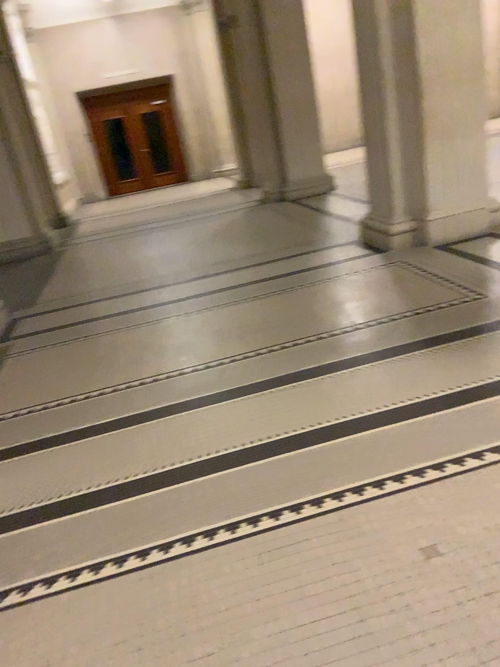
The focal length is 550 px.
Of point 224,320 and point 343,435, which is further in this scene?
point 224,320

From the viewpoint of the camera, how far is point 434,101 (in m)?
4.59

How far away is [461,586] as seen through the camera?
5.17ft

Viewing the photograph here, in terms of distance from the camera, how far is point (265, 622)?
158 centimetres

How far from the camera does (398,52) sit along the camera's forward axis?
15.2 feet

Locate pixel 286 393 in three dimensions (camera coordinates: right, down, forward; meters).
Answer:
(0.19, 0.35, 2.86)

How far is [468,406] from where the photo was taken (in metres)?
2.43

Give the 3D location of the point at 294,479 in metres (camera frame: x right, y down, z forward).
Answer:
(0.18, 0.60, 2.18)

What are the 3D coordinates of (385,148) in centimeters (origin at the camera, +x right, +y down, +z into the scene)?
(122, -159, 496)

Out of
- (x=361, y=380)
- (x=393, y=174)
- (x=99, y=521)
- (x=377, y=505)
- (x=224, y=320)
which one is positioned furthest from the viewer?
(x=393, y=174)

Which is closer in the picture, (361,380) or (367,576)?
(367,576)

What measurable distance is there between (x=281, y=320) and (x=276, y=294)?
609mm

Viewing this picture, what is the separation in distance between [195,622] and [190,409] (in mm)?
1349

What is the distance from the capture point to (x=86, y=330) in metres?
4.38

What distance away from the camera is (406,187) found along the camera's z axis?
192 inches

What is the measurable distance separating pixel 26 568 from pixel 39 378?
1.87m

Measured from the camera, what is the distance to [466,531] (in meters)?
1.76

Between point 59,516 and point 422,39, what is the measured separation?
4417 millimetres

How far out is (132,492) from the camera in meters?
2.28

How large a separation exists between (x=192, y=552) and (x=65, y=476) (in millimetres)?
855

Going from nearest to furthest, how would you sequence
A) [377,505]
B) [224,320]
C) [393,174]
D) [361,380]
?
[377,505] < [361,380] < [224,320] < [393,174]

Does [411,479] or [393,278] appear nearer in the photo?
[411,479]

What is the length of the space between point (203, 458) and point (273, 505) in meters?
0.48
